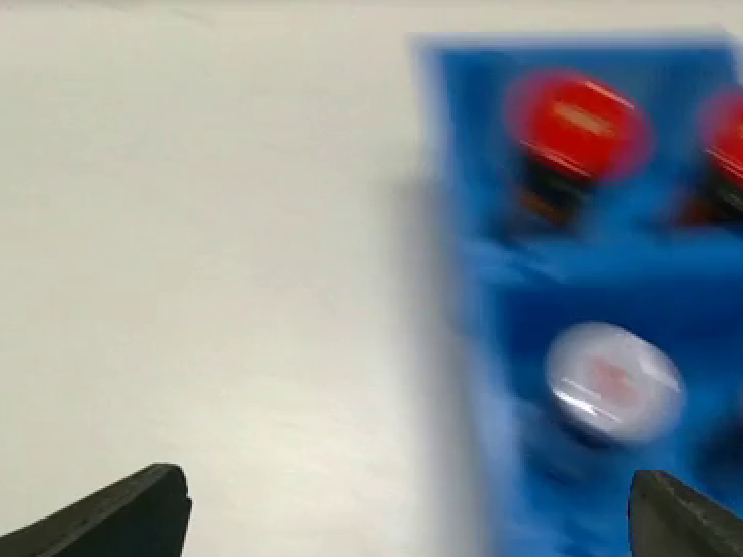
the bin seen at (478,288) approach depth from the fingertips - 22 cm
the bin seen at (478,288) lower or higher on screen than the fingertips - higher
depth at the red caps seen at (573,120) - 43 cm
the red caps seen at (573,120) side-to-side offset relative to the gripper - 8 cm right
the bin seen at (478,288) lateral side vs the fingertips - right
